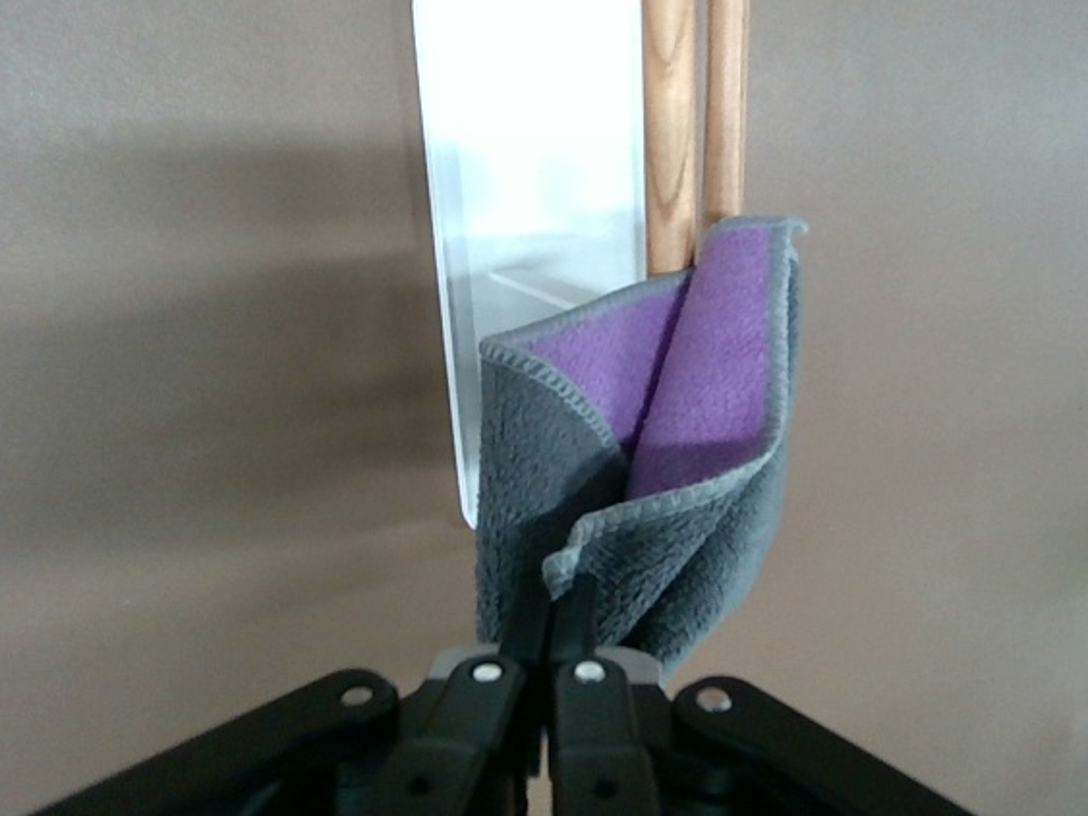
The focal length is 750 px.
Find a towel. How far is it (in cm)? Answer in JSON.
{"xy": [638, 408], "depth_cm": 17.4}
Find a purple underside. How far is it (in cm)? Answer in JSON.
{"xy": [698, 428], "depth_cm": 15.7}
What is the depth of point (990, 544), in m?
0.580
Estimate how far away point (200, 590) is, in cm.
30.9
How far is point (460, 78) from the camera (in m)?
0.303
